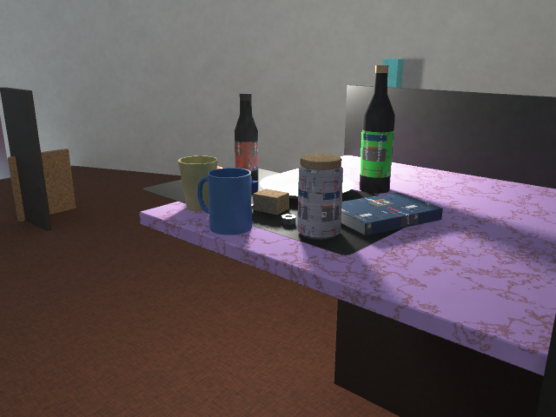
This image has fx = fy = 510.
What's the z-distance of the bottle at pixel (377, 137) from the camera, in millimeters? 1197 mm from the camera.
the camera and the box at pixel (271, 201) less than 1800 mm apart? Write 1 for yes and 0 for no. 1
What's the camera's distance to the book at pixel (387, 213), in millimeters? Roughly 1011 mm from the viewpoint.
how far is the box at pixel (271, 201) from the bottle at pixel (377, 137) in real life
(Unit: millimeters) About 317 mm apart.
